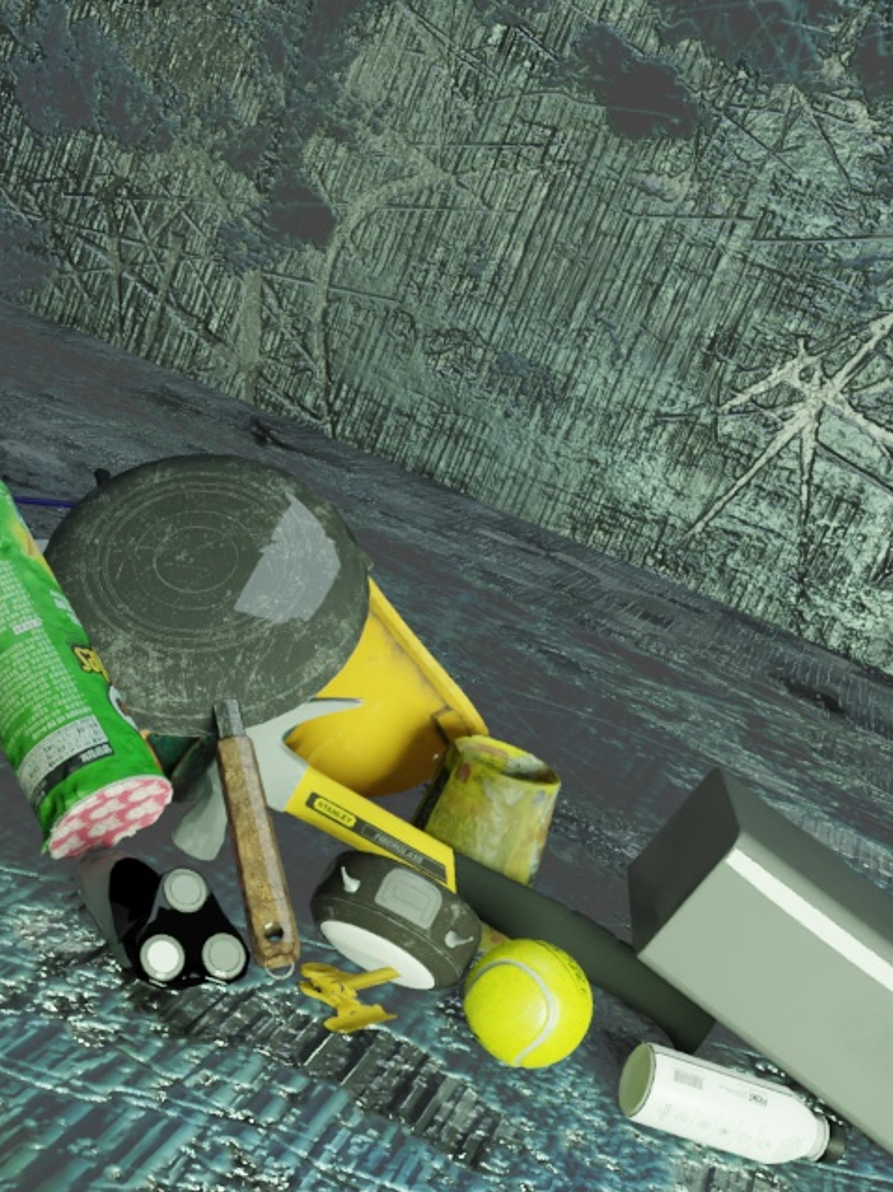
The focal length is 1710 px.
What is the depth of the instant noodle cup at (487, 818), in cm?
104.0
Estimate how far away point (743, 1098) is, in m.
0.864
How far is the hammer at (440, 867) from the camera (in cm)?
98.5
